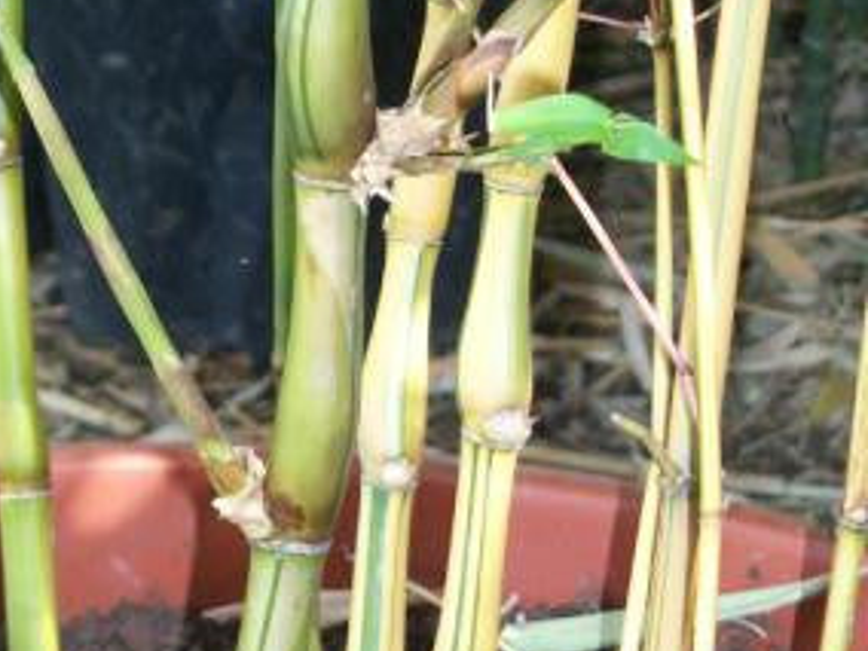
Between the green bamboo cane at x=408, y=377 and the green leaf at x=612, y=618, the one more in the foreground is the green bamboo cane.
